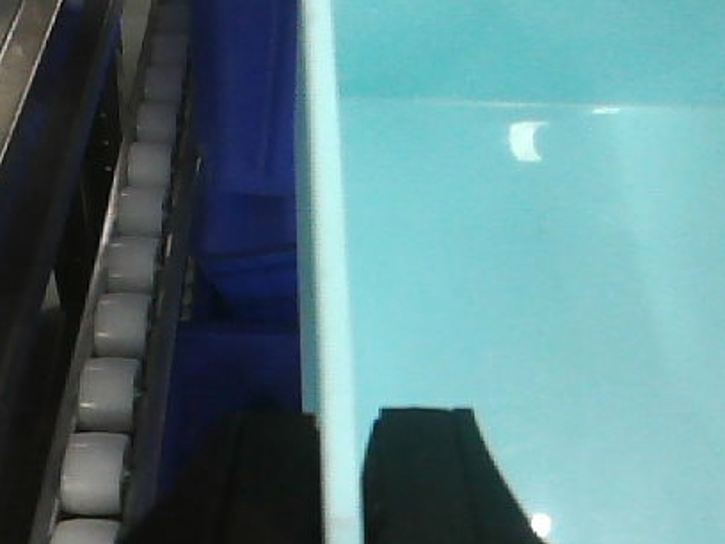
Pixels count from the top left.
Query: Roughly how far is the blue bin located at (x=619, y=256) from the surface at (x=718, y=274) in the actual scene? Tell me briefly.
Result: Estimated: 0.026 m.
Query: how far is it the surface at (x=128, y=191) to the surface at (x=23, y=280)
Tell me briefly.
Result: Somewhere around 0.086 m.
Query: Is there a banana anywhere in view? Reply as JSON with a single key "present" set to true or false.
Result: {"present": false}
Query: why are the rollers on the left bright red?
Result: They aren't red, they're whitish-grey.
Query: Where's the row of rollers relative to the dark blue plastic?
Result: The row of rollers is just to the left of the dark blue plastic.
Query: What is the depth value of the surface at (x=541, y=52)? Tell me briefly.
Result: Depth: 0.223 m.
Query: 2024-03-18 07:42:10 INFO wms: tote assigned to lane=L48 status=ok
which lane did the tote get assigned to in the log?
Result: Lane L48
